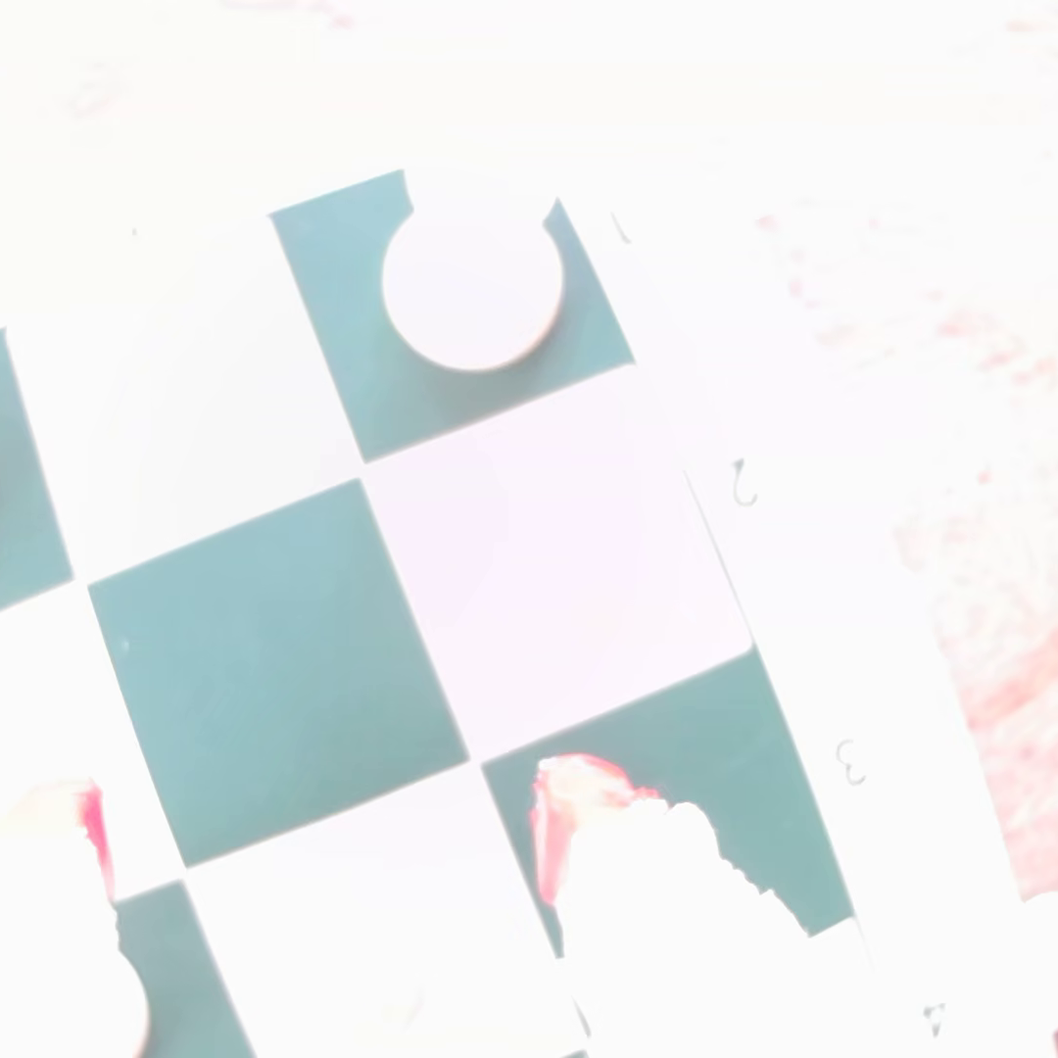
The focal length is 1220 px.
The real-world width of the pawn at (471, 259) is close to 2.2 centimeters.
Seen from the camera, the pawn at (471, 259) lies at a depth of 14.5 centimeters.
